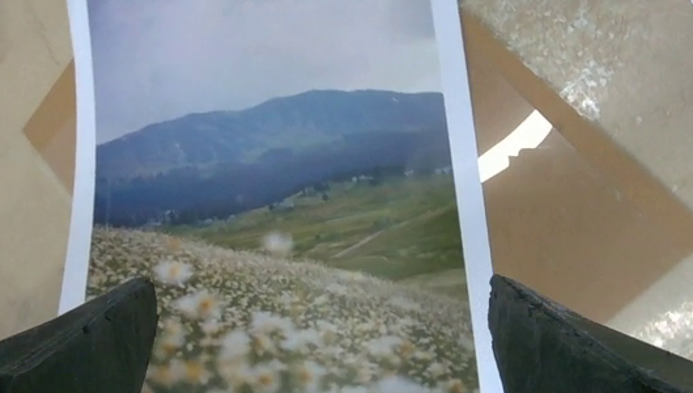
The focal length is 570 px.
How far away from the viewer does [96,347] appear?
0.107 m

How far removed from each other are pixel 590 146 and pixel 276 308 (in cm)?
22.5

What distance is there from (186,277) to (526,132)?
254 millimetres

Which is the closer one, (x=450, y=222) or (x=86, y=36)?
(x=450, y=222)

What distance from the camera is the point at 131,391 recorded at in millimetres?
126

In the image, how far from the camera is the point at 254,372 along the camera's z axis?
0.379 m

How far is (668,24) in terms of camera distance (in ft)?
1.066

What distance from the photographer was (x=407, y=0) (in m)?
0.366

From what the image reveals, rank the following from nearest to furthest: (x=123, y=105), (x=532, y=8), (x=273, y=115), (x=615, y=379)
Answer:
(x=615, y=379), (x=532, y=8), (x=273, y=115), (x=123, y=105)

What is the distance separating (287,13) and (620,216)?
250mm

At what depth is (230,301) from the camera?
1.289ft

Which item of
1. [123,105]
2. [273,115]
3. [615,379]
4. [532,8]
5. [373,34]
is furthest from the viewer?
[123,105]

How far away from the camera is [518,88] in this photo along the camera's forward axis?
0.349 m

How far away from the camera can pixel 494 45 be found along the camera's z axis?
1.155 ft

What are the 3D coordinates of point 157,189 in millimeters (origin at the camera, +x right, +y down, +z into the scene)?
(-145, -5, 429)

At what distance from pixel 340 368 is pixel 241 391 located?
6.8 centimetres

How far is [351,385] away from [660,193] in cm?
22.1

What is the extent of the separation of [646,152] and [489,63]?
104 mm

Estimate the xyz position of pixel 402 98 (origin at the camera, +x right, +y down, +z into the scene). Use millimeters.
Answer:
(36, -63, 369)

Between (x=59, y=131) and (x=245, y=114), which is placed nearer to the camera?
(x=245, y=114)

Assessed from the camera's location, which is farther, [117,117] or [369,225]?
[117,117]

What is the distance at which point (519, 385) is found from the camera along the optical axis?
124mm

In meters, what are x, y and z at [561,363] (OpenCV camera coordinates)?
(0.038, 0.030, 0.102)
